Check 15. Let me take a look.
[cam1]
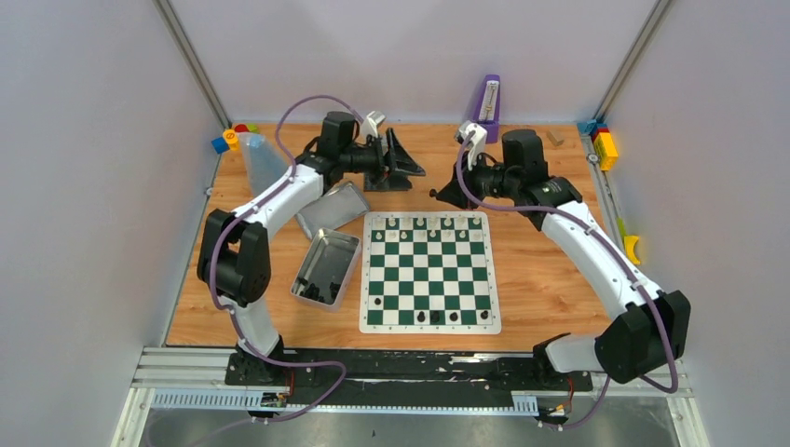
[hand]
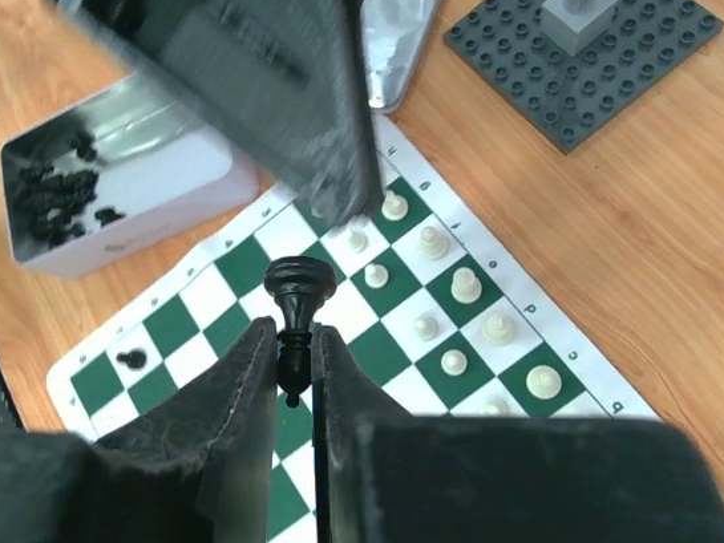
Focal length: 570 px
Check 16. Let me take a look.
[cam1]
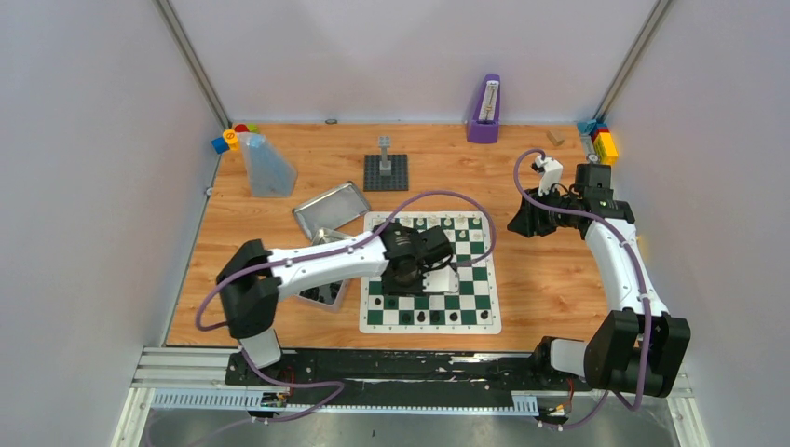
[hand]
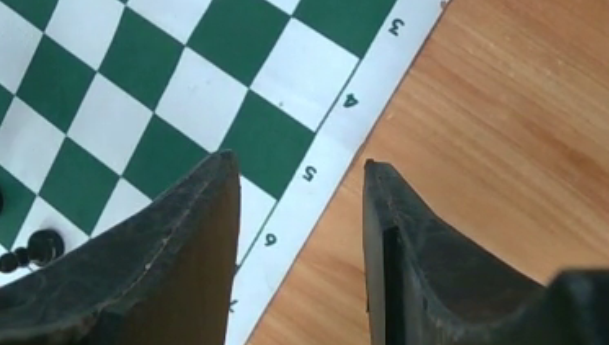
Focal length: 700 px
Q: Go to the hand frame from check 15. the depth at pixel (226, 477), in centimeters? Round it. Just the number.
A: 7
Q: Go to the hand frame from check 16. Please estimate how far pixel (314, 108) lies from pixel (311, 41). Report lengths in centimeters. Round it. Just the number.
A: 3
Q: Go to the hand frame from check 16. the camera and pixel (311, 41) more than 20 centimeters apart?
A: yes
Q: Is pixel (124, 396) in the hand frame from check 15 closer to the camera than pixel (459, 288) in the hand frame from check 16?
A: no
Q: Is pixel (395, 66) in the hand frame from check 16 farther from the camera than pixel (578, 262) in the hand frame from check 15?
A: no
